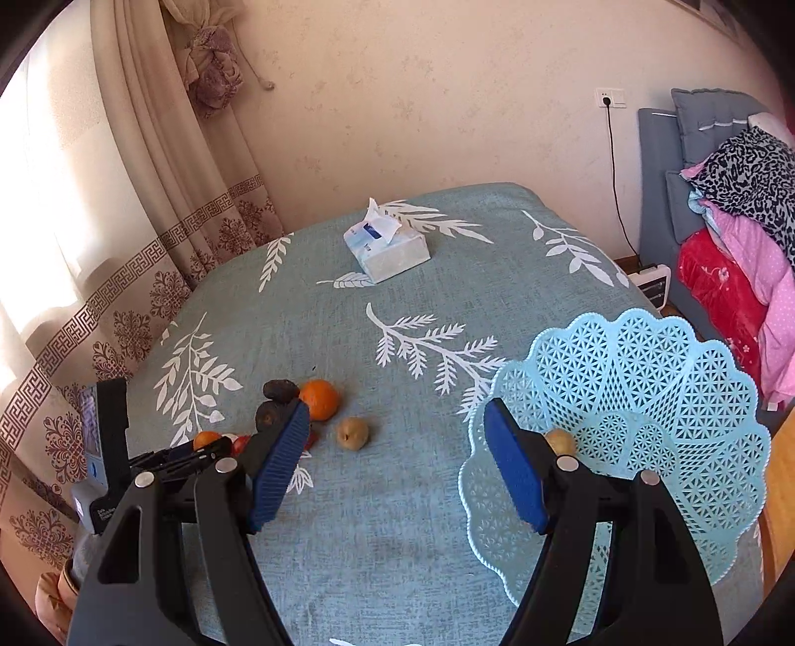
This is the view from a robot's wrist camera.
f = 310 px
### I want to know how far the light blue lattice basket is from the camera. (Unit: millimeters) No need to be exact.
About 178 mm.

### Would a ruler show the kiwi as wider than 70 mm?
No.

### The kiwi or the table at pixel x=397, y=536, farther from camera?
The kiwi.

